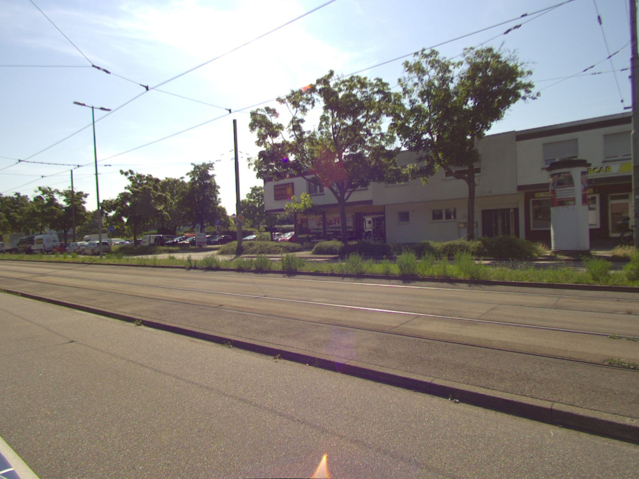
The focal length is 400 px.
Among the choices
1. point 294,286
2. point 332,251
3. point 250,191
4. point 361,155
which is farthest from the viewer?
point 250,191

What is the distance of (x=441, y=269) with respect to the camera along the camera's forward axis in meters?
11.3

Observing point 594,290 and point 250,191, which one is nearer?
point 594,290

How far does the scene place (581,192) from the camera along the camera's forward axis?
708 inches

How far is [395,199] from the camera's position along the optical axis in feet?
99.9

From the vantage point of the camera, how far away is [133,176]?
4452 cm

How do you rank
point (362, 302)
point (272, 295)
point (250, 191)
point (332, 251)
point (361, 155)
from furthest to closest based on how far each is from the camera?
point (250, 191) → point (332, 251) → point (361, 155) → point (272, 295) → point (362, 302)

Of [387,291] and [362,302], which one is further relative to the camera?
[387,291]

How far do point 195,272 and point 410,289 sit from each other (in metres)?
10.1

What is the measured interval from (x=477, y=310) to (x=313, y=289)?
450 cm

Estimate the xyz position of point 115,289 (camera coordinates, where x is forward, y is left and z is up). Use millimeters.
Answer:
(11945, 6361, -1518)

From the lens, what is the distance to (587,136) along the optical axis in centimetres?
2352

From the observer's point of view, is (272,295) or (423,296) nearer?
(423,296)

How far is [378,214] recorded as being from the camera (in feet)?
112

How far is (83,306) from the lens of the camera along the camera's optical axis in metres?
8.95

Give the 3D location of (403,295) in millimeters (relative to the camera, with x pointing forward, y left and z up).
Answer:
(9258, -1882, -1236)

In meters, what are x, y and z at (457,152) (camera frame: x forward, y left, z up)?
(19.91, -6.62, 4.13)

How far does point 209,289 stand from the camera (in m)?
11.3

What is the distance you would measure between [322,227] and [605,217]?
21.7 meters

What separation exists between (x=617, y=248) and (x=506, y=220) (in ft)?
27.1

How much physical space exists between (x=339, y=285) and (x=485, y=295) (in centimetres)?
385

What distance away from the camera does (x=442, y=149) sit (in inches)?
797

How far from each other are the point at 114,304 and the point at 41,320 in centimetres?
156
